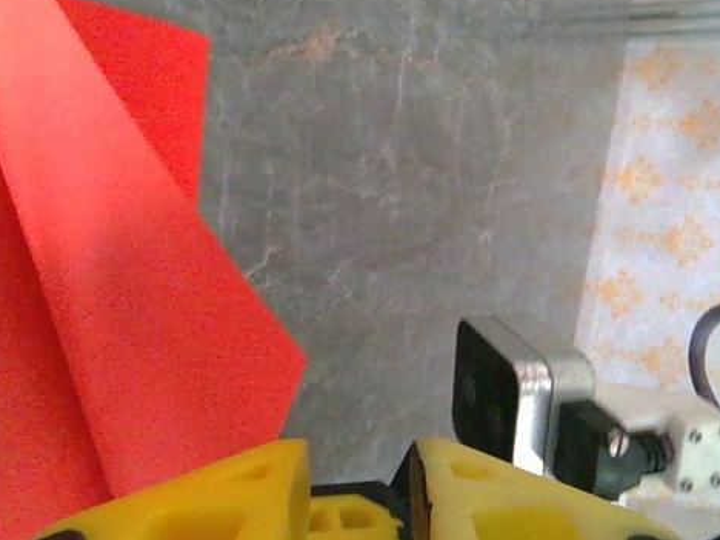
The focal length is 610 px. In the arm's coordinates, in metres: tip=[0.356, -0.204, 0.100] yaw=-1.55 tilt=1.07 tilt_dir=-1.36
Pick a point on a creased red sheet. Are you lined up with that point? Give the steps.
Creased red sheet: at (76, 351)
Spot straight below the gripper: (44, 361)
Gap right in the picture ≈ 0.004 m
Gap up in the picture ≈ 0.003 m
Picture right, in the arm's axes = (cos(yaw), sin(yaw)) = (cos(-1.55), sin(-1.55)) = (0.021, -1.000)
Picture up, in the arm's axes = (-sin(yaw), cos(yaw)) = (1.000, 0.021)
Move = gap right * picture right + gap up * picture up = 0.004 * (0.021, -1.000) + 0.003 * (1.000, 0.021) = (0.003, -0.004) m
New position = tip + move = (0.356, -0.204) + (0.003, -0.004) = (0.359, -0.208) m
Length of the move = sqrt(0.003^2 + (-0.004)^2) = 0.005 m
Lined up (within 0.02 m)? 0.005 < 0.02, so yes
